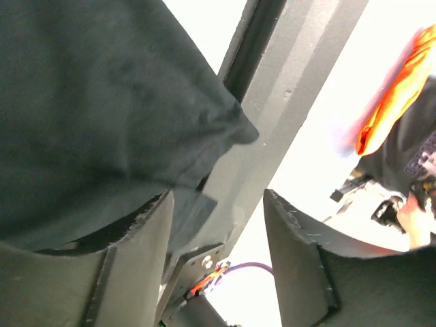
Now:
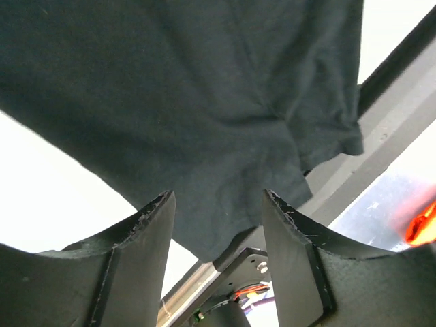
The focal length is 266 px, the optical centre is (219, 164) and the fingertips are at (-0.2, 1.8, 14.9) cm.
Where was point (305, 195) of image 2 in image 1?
[208, 205]
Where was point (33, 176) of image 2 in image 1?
out of view
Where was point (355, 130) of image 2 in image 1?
[234, 124]
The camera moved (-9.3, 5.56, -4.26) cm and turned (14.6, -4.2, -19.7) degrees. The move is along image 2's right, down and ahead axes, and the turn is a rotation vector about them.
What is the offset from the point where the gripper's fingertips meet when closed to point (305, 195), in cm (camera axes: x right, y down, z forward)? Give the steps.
In image 1: (208, 205)
Lens distortion: small
With the camera's turn undone = (208, 205) rotated by (-14.6, 4.2, 19.7) degrees = (201, 274)
Disparity in x = 201 - 305 = -104 px
Pixels from centre = 201 - 219 = -18 px
Depth = (focal length * move right - pixels from centre * move ahead) / disparity = (266 * (-9.3) - (-18) * (-4.26)) / (-104) = (-2473.8 - 76.68) / (-104) = -2550.48 / (-104) = 24.5 cm
Right of the camera = (x - centre x) * depth / focal length = (305 - 219) * 24.5 / 266 = 7.9 cm
Down from the camera = (y - centre y) * depth / focal length = (195 - 164) * 24.5 / 266 = 2.9 cm
Offset = (right, down, depth) - fingertips = (7.9, 2.9, 24.5) - (-0.2, 1.8, 14.9) = (8.1, 1.1, 9.6) cm
Is that point where the fingertips would close? no
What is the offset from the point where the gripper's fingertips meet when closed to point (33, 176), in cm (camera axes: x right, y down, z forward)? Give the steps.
In image 1: out of view, so can't triangulate
Depth by eye ~ 14.3 cm
Right of the camera = (x - centre x) * depth / focal length = (33 - 219) * 14.3 / 266 = -10.0 cm
Down from the camera = (y - centre y) * depth / focal length = (176 - 164) * 14.3 / 266 = 0.6 cm
Offset = (right, down, depth) - fingertips = (-10.0, 0.6, 14.3) - (-0.2, 1.8, 14.9) = (-9.8, -1.2, -0.6) cm
Is that point where the fingertips would close? no
